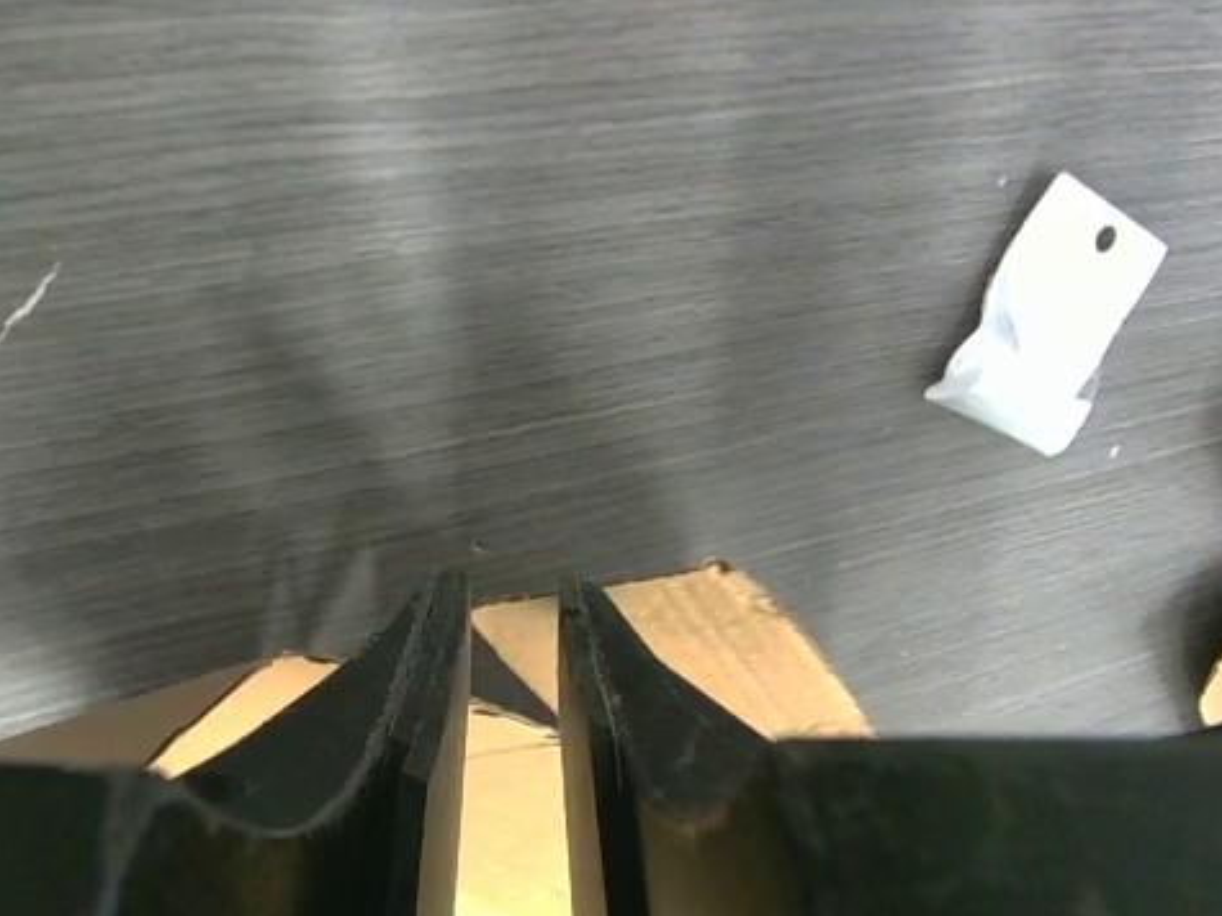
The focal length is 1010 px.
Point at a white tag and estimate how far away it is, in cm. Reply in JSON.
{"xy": [1081, 261], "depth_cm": 27.3}
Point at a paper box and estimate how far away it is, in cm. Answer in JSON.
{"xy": [520, 822], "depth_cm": 26.3}
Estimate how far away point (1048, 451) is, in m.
0.292
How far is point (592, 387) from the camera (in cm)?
24.3
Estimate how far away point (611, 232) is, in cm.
22.9
